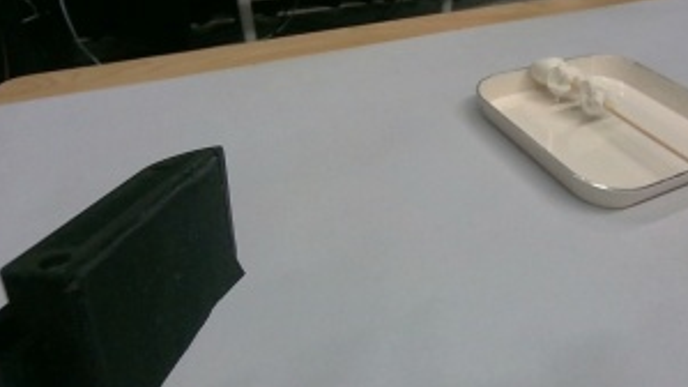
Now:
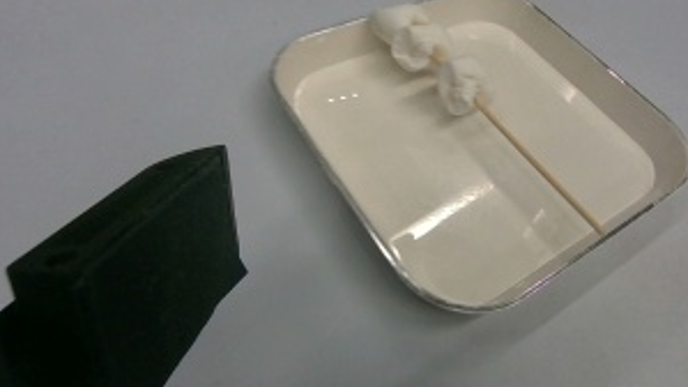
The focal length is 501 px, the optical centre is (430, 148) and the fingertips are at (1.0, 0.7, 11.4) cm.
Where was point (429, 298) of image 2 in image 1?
[585, 186]
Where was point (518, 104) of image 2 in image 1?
[633, 116]
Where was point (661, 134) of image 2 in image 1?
out of view
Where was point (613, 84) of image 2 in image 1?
out of view
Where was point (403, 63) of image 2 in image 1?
[554, 89]
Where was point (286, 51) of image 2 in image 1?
[485, 80]
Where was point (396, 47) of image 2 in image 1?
[550, 79]
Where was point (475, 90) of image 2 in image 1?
[604, 97]
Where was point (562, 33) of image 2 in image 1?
[658, 76]
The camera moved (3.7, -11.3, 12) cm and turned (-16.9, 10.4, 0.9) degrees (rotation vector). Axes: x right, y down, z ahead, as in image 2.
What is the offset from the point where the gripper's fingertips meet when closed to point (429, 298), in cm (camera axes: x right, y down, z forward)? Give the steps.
Match in image 1: (585, 186)
Lens distortion: small
Corrected for the turn = (585, 186) rotated by (16.9, -10.4, -0.9) degrees = (491, 36)
Shift in y = 36 − 298 = -262 px
Pixels from centre = 36 − 148 = -112 px
Depth = (focal length × move down − pixels from centre × move ahead) / shift = (501 × (-11.3) − (-112) × 12) / (-262) = (-5661.3 − (-1344)) / (-262) = -4317.3 / (-262) = 16.5 cm
Right of the camera = (x − centre x) × depth / focal length = (429 − 430) × 16.5 / 501 = 0.0 cm
Down from the camera = (y − centre y) × depth / focal length = (298 − 148) × 16.5 / 501 = 4.9 cm
From the fingertips = (right, down, depth) − fingertips = (0.0, 4.9, 16.5) − (1.0, 0.7, 11.4) = (-1.0, 4.2, 5.1) cm
Between the fingers? no
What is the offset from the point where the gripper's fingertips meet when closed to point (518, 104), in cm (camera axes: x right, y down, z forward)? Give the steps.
Match in image 1: (633, 116)
Lens distortion: small
Corrected for the turn = (633, 116) rotated by (16.9, -10.4, -0.9) degrees = (540, -36)
Shift in y = -36 − 104 = -140 px
Pixels from centre = -36 − 148 = -184 px
Depth = (focal length × move down − pixels from centre × move ahead) / shift = (501 × (-11.3) − (-184) × 12) / (-140) = (-5661.3 − (-2208)) / (-140) = -3453.3 / (-140) = 24.7 cm
Right of the camera = (x − centre x) × depth / focal length = (518 − 430) × 24.7 / 501 = 4.3 cm
Down from the camera = (y − centre y) × depth / focal length = (104 − 148) × 24.7 / 501 = -2.2 cm
From the fingertips = (right, down, depth) − fingertips = (4.3, -2.2, 24.7) − (1.0, 0.7, 11.4) = (3.3, -2.9, 13.3) cm
Between the fingers? no
